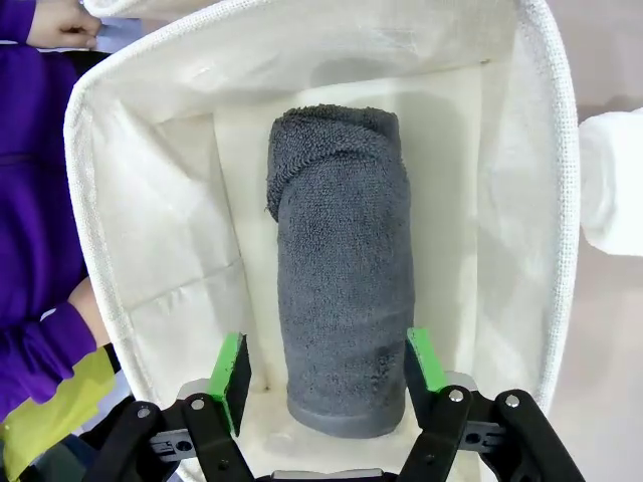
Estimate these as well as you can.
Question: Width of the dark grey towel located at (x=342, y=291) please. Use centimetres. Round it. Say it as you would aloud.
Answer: Seven centimetres

